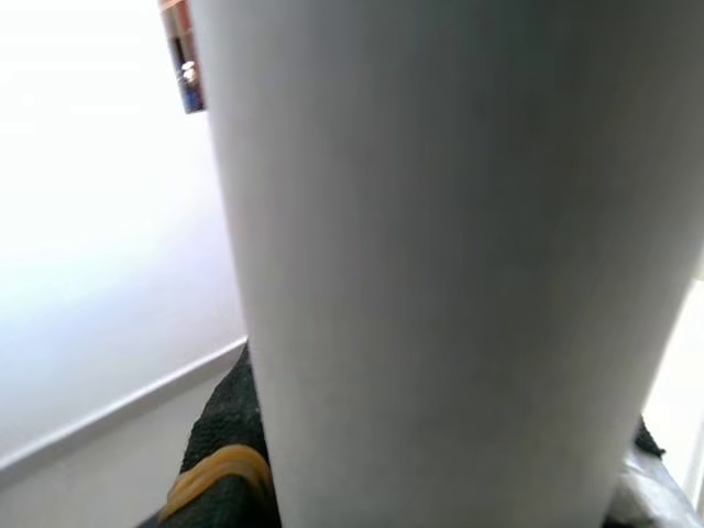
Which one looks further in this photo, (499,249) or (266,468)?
(266,468)

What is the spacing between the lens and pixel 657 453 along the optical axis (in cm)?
6.6

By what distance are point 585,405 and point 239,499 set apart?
4.9 centimetres

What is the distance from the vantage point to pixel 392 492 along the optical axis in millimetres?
60

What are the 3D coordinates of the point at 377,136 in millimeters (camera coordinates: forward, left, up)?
(47, -3, 13)

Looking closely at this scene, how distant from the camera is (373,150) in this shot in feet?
0.156

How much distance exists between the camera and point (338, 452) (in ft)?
0.198

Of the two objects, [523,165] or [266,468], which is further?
[266,468]

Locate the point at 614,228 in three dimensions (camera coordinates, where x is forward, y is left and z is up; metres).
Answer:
(0.049, -0.029, 0.003)

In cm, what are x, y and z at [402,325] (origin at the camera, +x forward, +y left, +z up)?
(5.1, -0.6, -0.8)

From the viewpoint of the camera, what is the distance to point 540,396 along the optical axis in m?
0.054

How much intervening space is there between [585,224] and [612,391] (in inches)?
0.93

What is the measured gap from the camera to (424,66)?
0.148 ft

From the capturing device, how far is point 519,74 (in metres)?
0.045

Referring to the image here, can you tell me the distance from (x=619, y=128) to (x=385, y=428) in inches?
1.73

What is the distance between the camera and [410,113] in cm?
4.6

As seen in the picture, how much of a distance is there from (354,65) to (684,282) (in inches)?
1.88

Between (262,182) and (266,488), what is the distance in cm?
4.6

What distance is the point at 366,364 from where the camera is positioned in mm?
54

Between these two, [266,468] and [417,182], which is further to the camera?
[266,468]
